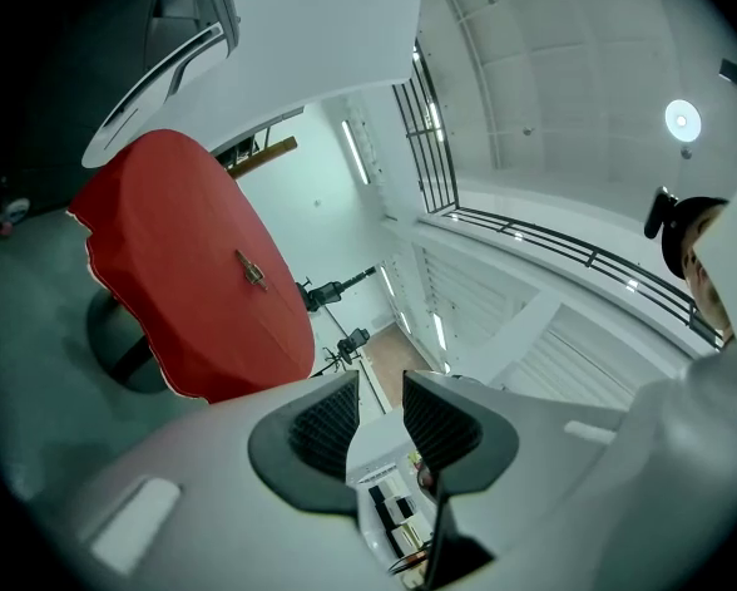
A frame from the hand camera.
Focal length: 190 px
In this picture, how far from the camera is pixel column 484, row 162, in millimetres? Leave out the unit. 3831
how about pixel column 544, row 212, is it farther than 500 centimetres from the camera No
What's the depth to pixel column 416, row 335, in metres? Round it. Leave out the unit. 6.61
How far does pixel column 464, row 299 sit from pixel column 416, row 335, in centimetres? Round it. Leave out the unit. 392
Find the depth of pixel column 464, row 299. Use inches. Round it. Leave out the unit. 116
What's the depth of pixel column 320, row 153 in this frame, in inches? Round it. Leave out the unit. 118
